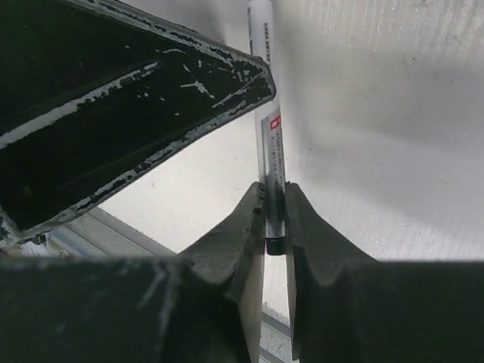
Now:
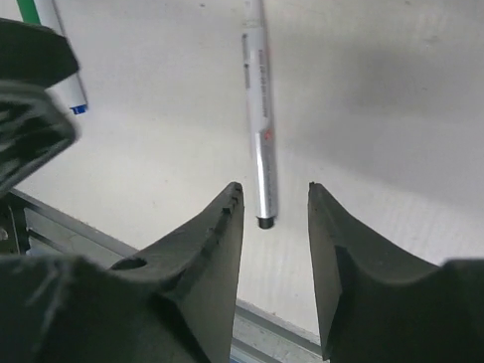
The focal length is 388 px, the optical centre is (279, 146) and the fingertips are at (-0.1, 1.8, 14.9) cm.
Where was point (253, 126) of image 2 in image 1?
[260, 113]
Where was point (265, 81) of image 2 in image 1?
[271, 57]
